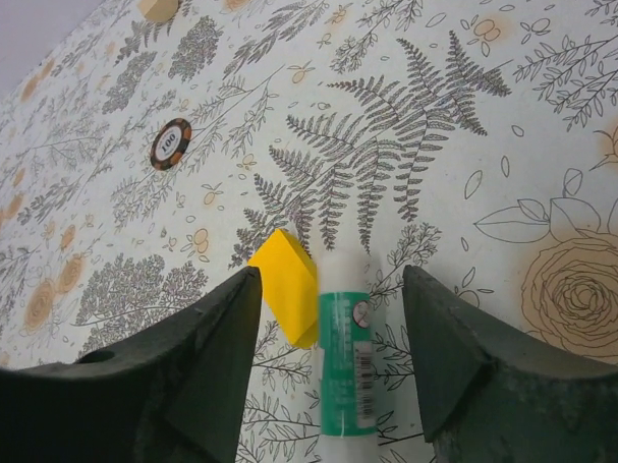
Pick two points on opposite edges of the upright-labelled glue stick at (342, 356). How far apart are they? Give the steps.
Physical size ≈ 1.9 cm
Edges: (319, 357), (372, 356)
Size in the image = √((372 - 319)² + (357 - 356)²) = 53 px
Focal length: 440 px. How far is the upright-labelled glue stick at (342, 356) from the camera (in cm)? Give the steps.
Depth = focal length · physical size / size in the image = 440 · 1.9 / 53 = 15.8 cm
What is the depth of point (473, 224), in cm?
16.5
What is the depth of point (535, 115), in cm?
16.7
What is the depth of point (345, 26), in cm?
24.7
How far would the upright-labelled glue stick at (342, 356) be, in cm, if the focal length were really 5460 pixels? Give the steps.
Depth = focal length · physical size / size in the image = 5460 · 1.9 / 53 = 195.7 cm
